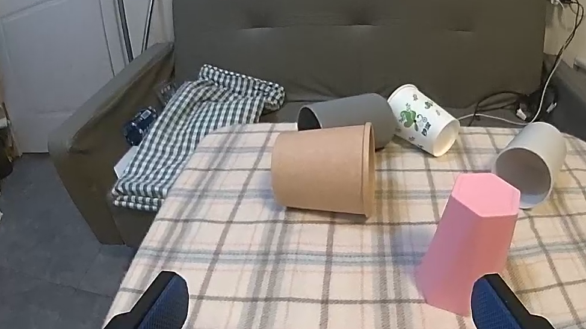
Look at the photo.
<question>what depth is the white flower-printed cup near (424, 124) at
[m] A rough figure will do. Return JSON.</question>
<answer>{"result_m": 0.43}</answer>
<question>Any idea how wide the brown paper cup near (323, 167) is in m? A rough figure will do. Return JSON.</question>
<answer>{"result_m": 0.09}</answer>
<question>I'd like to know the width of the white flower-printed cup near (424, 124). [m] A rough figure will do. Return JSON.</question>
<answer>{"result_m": 0.06}</answer>
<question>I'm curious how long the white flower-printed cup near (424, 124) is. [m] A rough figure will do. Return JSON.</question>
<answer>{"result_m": 0.10}</answer>
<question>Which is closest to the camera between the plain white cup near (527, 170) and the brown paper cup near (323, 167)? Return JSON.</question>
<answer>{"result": "brown paper cup"}</answer>
